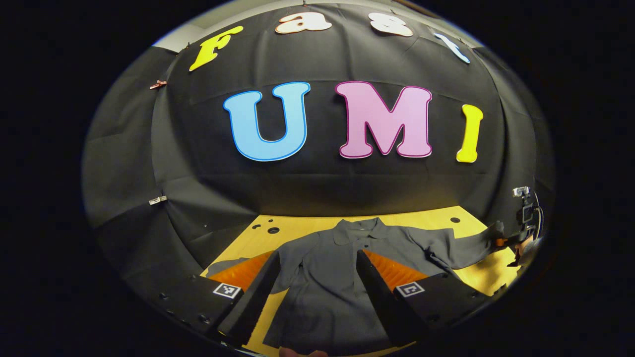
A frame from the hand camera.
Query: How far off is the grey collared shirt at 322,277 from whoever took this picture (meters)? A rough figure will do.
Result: 0.37 m
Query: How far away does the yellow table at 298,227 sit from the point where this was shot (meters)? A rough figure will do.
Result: 0.67 m
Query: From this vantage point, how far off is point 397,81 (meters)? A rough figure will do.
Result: 0.40 m
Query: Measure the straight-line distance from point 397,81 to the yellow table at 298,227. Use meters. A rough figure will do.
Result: 0.78 m
